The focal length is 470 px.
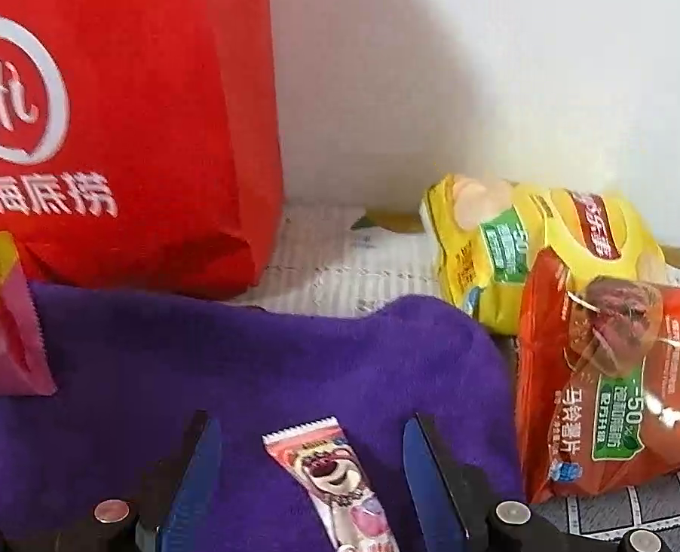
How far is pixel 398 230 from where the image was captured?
330 millimetres

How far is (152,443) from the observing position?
0.208 metres

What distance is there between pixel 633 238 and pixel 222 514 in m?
0.292

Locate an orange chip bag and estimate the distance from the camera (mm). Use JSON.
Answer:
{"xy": [643, 386], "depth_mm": 183}

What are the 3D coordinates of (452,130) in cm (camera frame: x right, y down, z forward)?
(8.1, -10.4, 31.3)

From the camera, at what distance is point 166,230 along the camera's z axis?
227mm

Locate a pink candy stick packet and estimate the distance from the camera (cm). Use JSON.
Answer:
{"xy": [364, 536], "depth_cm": 15.9}

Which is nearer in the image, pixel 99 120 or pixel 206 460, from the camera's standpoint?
pixel 206 460

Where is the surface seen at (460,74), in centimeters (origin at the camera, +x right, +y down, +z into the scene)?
(8.1, -13.5, 28.2)

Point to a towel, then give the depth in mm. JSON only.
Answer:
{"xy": [229, 365], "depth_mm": 229}

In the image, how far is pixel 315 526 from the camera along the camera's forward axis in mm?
185

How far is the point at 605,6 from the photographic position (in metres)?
0.233

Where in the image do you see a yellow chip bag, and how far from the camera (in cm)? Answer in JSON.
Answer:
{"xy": [530, 245], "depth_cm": 24.2}

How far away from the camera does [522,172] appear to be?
33.3cm

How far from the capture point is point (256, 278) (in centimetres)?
26.6

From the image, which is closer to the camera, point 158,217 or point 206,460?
point 206,460

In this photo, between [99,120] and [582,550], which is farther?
[99,120]

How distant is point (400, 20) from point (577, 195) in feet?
0.518

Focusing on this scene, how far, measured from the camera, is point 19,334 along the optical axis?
21.5 cm

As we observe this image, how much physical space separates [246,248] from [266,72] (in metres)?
0.104

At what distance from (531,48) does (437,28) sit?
2.55 inches
